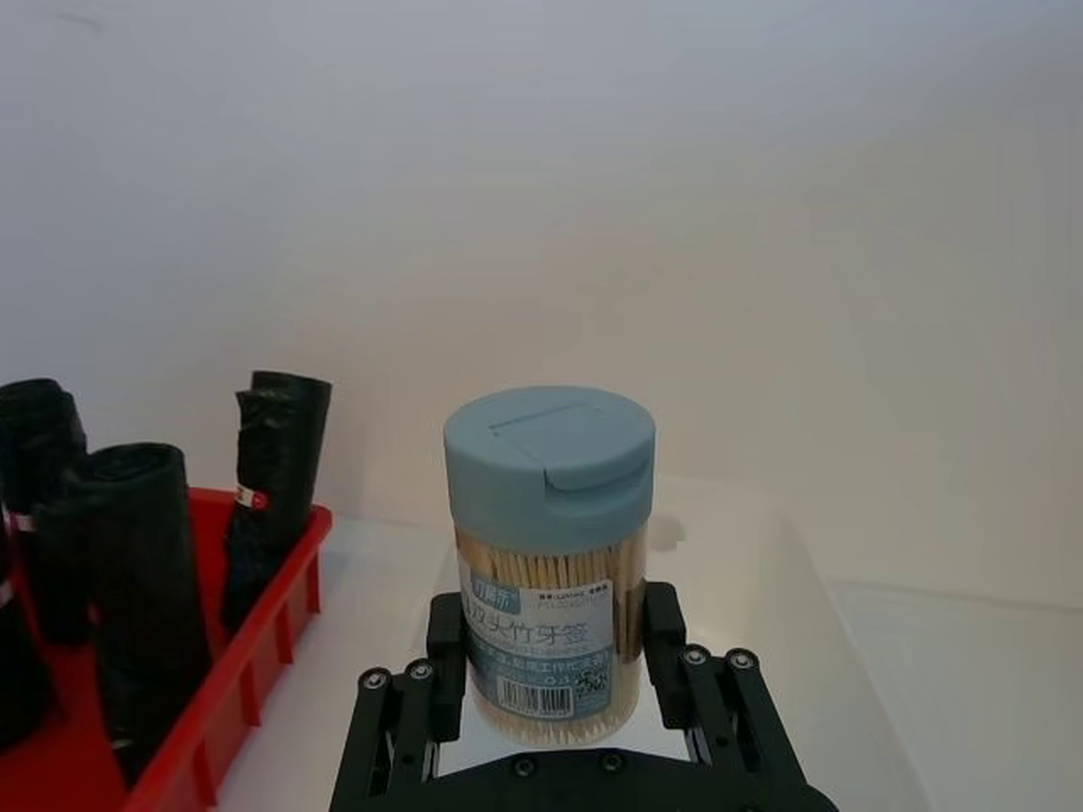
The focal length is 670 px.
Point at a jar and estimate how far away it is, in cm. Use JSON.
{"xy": [550, 464], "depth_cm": 12.8}
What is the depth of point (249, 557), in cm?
39.4
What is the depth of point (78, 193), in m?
0.462
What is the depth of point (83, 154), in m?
0.451
